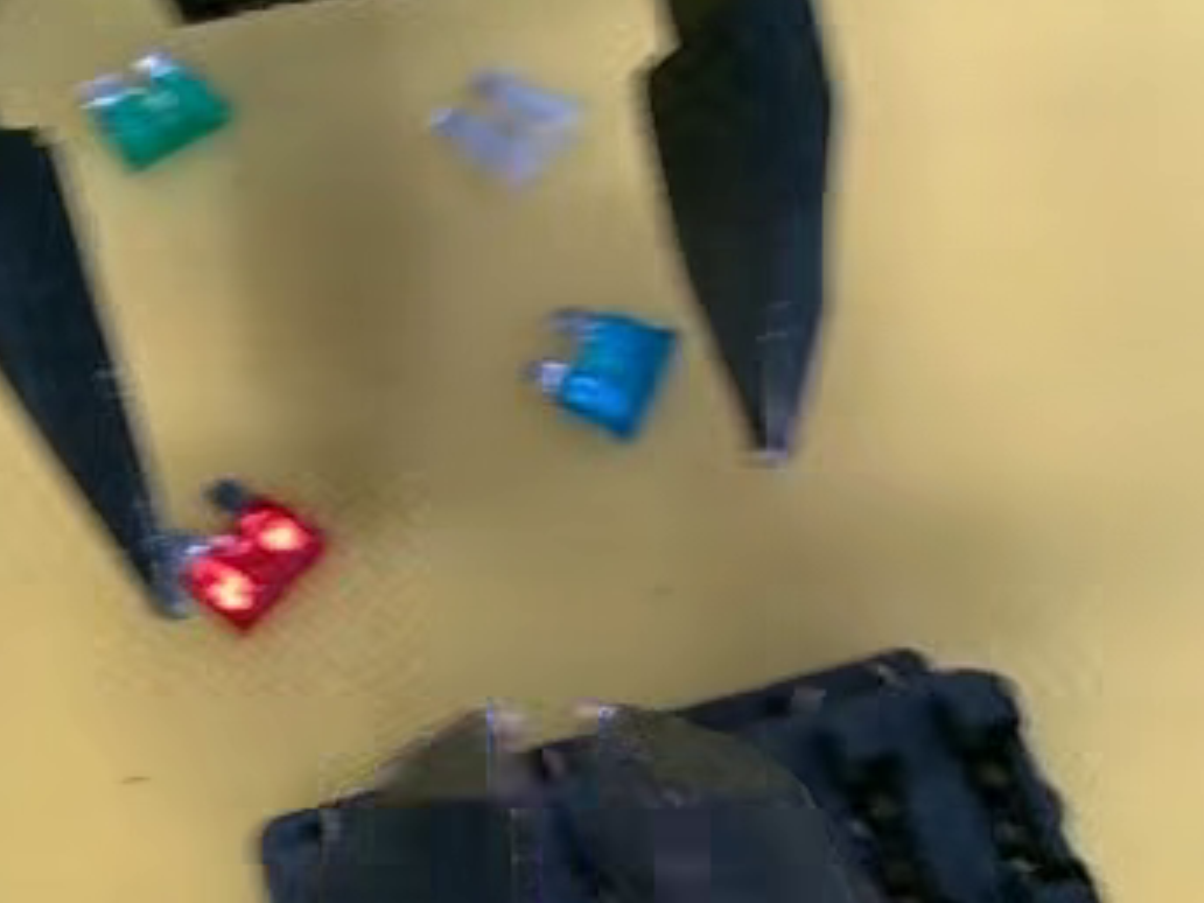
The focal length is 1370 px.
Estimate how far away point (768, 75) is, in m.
0.147
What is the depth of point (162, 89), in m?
0.215
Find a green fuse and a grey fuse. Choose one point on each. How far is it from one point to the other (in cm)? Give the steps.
Green fuse: at (155, 117), depth: about 21.3 cm
Grey fuse: at (502, 124), depth: about 22.2 cm
Gap across the image: about 5.5 cm
Depth gap = 22.2 - 21.3 = 0.9 cm
Straight-line distance = sqrt(gap across the image^2 + depth gap^2) = sqrt(5.5^2 + 0.9^2) = 5.6 cm
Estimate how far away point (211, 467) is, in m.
0.198
